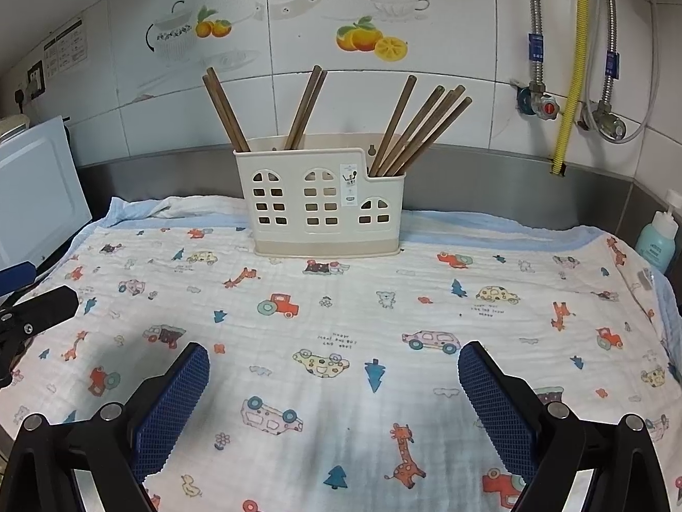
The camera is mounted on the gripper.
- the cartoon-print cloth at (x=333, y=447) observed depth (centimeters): 20.7
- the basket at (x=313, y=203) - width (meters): 0.188
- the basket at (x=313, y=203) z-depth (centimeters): 36.2
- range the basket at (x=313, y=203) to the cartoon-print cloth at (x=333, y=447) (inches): 10.1
